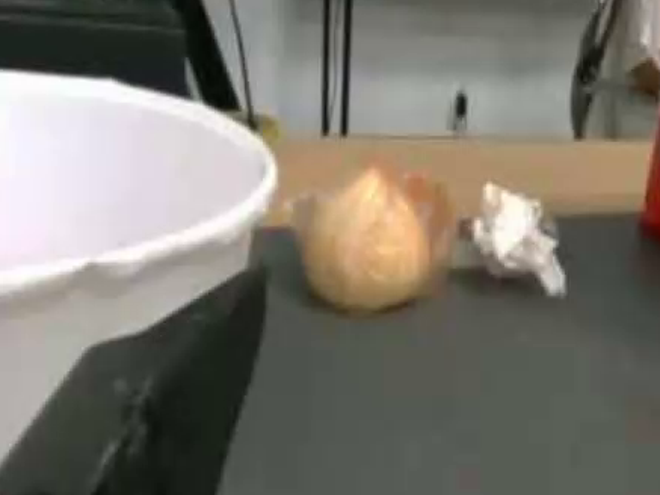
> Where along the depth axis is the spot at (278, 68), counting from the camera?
Roughly 297.5 centimeters from the viewpoint.
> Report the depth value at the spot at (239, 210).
It's 25.1 centimeters away.
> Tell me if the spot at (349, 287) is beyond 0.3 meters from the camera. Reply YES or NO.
YES.
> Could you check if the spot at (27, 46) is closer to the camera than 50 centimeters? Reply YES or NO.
NO.
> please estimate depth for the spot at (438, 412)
That's 34.6 centimeters.
